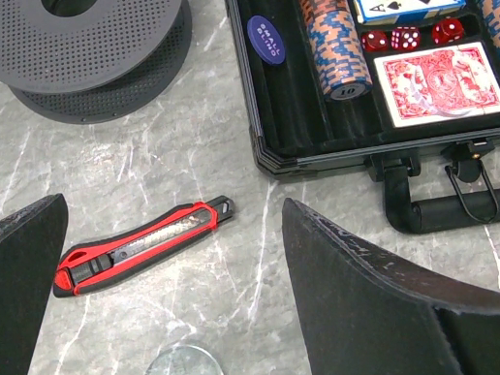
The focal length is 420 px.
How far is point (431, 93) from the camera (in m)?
0.340
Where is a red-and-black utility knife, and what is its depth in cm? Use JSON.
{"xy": [104, 262], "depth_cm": 33.6}
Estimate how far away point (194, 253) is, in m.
0.348
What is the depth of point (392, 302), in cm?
6.8
